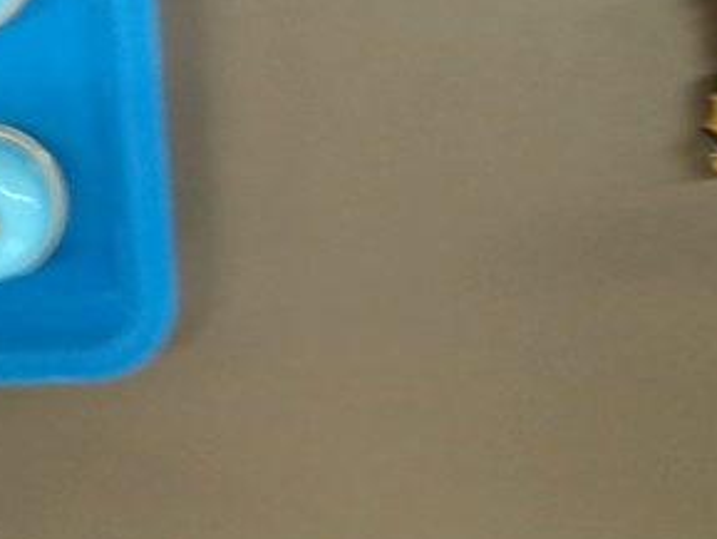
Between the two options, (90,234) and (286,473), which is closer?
(90,234)

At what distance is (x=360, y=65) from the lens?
0.39 m

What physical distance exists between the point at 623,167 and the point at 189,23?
18.8 cm

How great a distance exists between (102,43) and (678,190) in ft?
0.80

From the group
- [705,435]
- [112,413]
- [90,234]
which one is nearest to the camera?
[90,234]

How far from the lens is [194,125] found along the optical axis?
15.45 inches

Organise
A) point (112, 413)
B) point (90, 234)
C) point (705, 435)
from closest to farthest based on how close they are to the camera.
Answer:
point (90, 234) → point (112, 413) → point (705, 435)

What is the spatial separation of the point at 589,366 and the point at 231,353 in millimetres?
160

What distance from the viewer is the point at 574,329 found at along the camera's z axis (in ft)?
1.45

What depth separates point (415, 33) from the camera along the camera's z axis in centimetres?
39.2

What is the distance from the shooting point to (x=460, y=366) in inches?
17.38

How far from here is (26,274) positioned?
1.306ft

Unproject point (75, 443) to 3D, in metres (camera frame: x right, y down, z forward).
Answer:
(-0.132, 0.081, 0.433)

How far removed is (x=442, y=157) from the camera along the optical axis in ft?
1.34

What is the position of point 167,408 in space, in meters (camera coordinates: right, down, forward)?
(-0.088, 0.064, 0.432)

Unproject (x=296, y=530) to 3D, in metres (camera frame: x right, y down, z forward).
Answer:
(-0.031, 0.126, 0.460)

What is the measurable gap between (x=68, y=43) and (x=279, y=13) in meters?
0.09

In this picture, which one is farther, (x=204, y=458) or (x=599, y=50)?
(x=204, y=458)

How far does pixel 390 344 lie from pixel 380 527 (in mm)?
96

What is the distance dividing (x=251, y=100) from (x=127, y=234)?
74 millimetres

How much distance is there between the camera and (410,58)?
395mm

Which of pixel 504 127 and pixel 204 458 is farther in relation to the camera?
pixel 204 458

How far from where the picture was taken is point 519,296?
0.43 m
